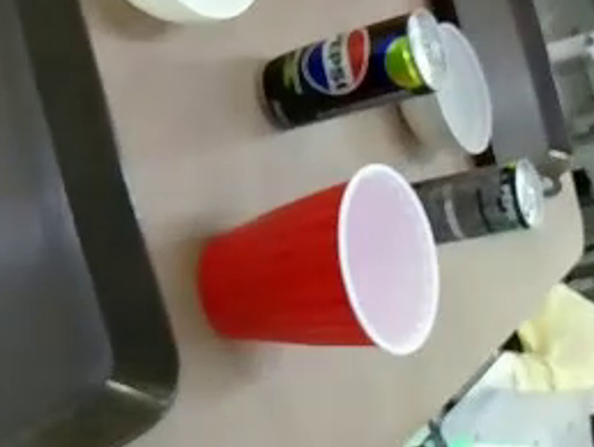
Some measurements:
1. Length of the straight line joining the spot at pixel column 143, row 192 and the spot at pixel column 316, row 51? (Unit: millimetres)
approx. 148 millimetres
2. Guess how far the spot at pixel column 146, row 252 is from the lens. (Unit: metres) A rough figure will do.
approx. 0.38 metres
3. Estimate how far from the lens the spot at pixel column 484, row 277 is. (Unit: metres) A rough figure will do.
approx. 0.79 metres
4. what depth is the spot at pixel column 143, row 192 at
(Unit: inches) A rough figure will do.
approx. 17 inches
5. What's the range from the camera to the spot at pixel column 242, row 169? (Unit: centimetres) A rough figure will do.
approx. 51 centimetres
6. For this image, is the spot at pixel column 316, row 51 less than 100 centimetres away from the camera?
yes
